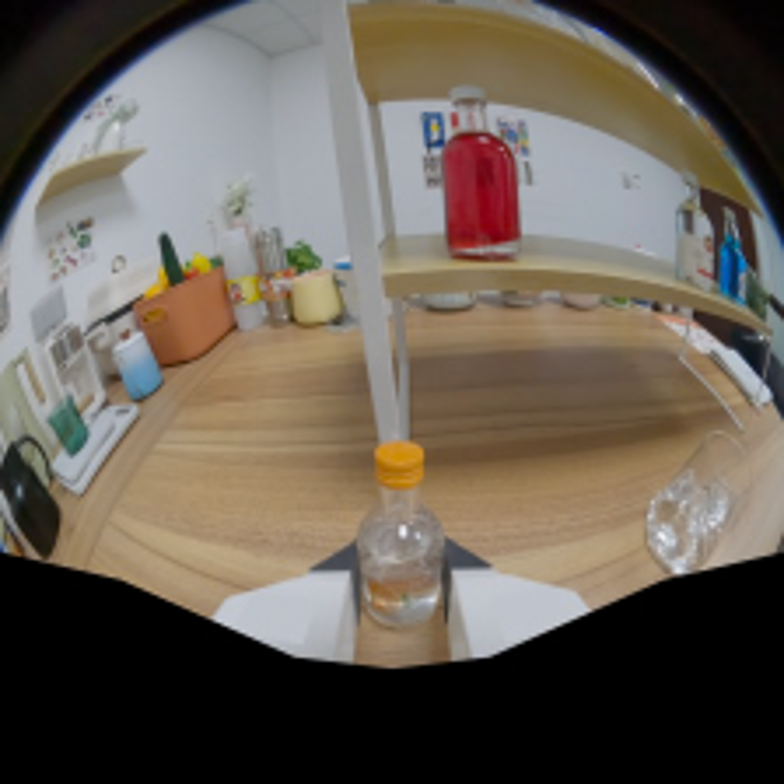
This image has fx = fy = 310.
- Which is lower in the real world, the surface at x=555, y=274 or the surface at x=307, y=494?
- the surface at x=307, y=494
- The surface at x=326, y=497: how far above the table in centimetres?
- roughly 0.0cm
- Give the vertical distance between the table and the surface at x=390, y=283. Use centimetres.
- roughly 15.5cm
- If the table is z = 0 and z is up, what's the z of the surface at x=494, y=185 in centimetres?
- roughly 19.7cm
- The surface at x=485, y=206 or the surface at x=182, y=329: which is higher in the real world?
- the surface at x=485, y=206
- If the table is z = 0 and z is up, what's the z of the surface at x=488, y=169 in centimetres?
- roughly 20.5cm
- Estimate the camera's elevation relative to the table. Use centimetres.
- roughly 18.4cm
